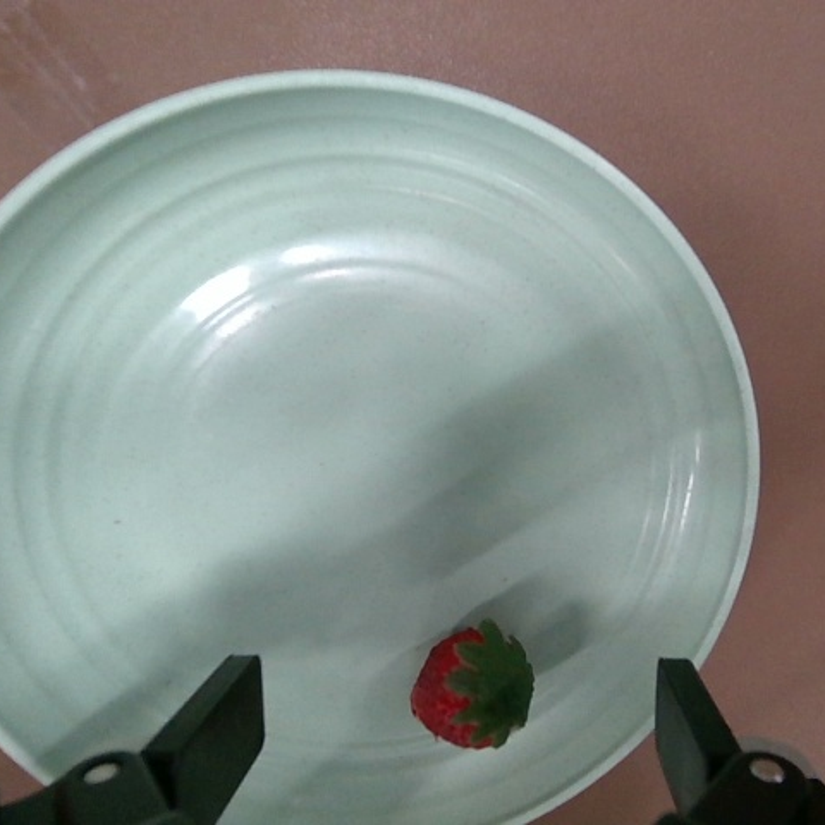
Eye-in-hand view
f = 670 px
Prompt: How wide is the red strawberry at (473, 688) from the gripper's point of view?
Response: 32 mm

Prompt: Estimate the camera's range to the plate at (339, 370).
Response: 169 mm

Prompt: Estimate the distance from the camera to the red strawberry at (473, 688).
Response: 176 mm

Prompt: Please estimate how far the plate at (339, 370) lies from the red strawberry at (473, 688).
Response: 90 mm

